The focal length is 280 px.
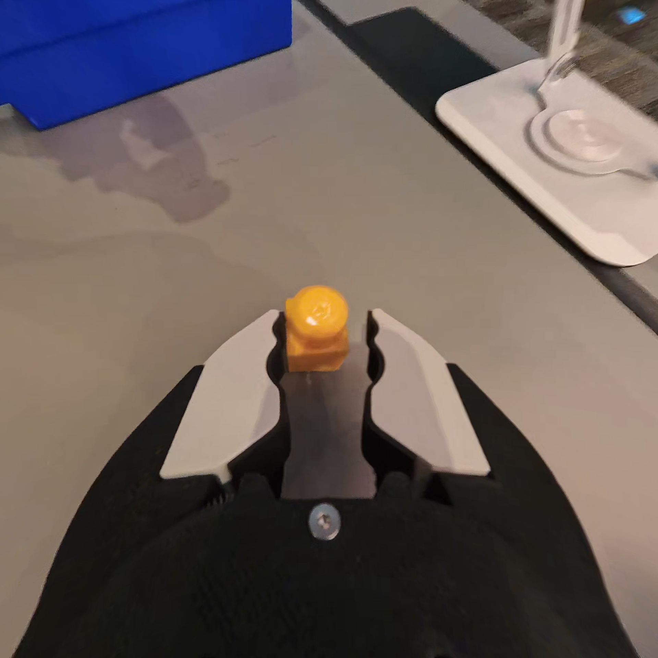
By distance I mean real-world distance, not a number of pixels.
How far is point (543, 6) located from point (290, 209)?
304.3cm

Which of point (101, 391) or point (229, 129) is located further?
point (229, 129)

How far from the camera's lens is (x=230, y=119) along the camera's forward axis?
0.261 meters

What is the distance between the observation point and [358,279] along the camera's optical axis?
199 mm

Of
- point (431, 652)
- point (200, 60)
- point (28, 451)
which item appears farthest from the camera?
point (200, 60)

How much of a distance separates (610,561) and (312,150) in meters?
0.335

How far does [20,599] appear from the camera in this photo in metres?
0.131

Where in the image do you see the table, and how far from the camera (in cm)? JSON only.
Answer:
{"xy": [356, 231], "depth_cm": 21.4}

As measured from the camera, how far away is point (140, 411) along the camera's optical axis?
16.3 cm

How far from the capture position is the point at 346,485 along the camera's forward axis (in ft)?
0.496

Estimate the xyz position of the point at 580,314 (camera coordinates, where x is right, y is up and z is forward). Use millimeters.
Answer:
(173, 10, 191)

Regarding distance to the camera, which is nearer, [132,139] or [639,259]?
[639,259]

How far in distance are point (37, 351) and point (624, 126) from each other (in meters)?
0.504

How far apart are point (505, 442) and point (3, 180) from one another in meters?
0.384

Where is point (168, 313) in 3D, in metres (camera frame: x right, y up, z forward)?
(-0.109, 0.011, 0.187)

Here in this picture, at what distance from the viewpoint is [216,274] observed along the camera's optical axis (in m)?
0.199

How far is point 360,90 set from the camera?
278mm

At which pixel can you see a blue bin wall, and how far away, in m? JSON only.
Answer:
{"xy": [142, 53], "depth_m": 0.244}

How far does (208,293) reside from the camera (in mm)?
193
